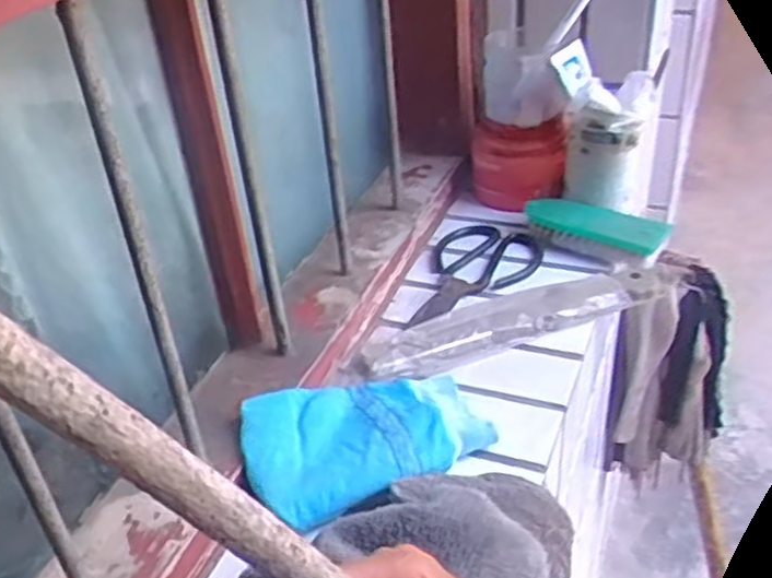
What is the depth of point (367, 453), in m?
0.572
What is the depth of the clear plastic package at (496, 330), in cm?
71.7
